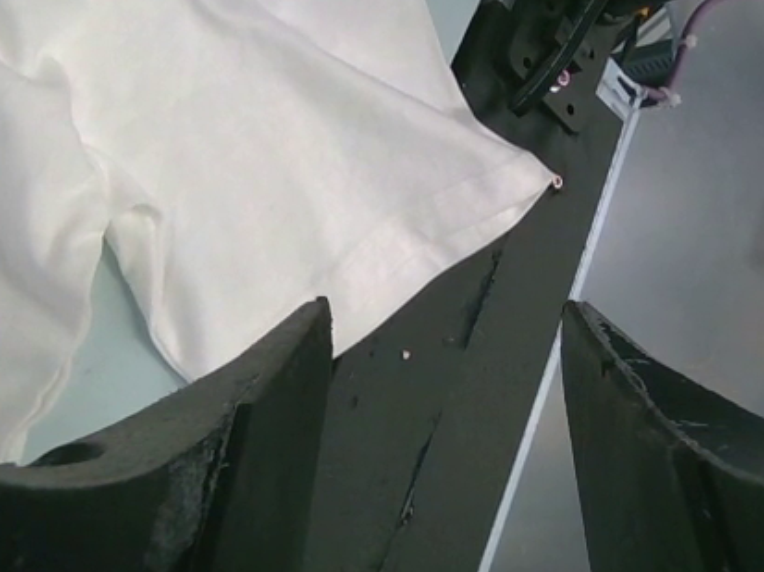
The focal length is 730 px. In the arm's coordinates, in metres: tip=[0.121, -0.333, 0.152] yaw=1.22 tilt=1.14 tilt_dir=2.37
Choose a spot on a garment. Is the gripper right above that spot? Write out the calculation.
Garment: at (143, 28)
Where the gripper would land: (179, 310)
Error right in the image ≈ -0.017 m
Error up in the image ≈ 0.098 m
Image right, in the arm's axes = (cos(yaw), sin(yaw)) = (cos(1.22), sin(1.22)) = (0.344, 0.939)
Image up, in the arm's axes = (-sin(yaw), cos(yaw)) = (-0.939, 0.344)
Move = error right × image right + error up × image up = -0.017 × (0.344, 0.939) + 0.098 × (-0.939, 0.344) = (-0.098, 0.018) m
Goal = tip + move = (0.121, -0.333) + (-0.098, 0.018) = (0.023, -0.315) m
Length of the move = √((-0.098)² + 0.018²) = 0.100 m
Lined up (within 0.02 m)? 0.100 ≥ 0.02, so no
